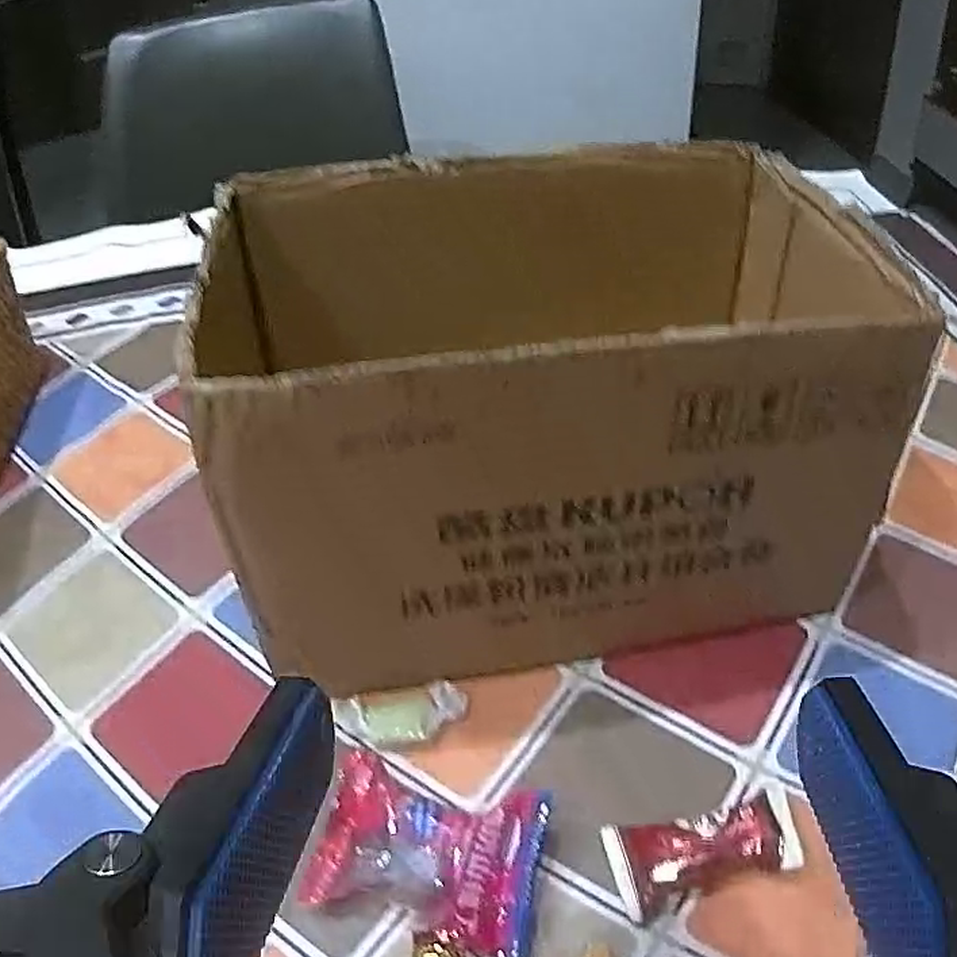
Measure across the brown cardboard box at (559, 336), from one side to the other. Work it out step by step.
Real span ≈ 20.1 cm
Edge pixels: (540, 156), (595, 654)
Apparent span = √((595 − 540)² + (654 − 156)²) = 501 px
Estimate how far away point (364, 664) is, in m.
0.287
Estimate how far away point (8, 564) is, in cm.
34.2
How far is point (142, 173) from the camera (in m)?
0.890
